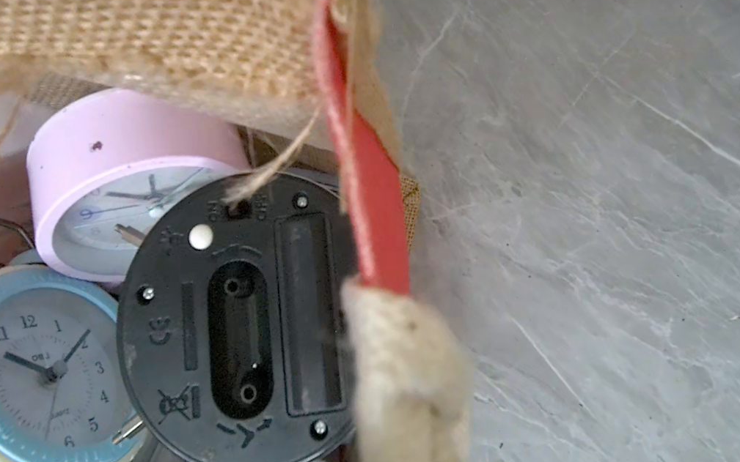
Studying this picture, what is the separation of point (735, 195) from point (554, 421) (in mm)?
161

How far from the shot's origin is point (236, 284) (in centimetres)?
15.9

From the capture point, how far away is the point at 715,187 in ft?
0.94

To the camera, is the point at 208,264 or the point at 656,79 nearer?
the point at 208,264

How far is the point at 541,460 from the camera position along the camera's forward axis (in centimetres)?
28.7

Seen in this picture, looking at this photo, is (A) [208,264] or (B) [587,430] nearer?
(A) [208,264]

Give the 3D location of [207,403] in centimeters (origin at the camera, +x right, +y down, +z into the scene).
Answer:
(-4.8, 4.6, 15.3)

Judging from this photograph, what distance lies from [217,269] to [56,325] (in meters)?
0.07

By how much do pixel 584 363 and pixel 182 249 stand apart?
0.23 m

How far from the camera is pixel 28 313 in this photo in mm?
171

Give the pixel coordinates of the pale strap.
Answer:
(408, 379)

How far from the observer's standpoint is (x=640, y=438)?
28.3 centimetres

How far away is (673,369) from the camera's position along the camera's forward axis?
0.28 meters

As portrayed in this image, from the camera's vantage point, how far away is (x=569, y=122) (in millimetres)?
297

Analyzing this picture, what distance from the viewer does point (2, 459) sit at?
15.2 centimetres

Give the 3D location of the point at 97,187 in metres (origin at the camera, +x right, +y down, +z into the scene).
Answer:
(-0.086, -0.013, 0.156)

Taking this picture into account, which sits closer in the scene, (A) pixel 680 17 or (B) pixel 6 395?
(B) pixel 6 395

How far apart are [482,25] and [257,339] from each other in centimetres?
24.1
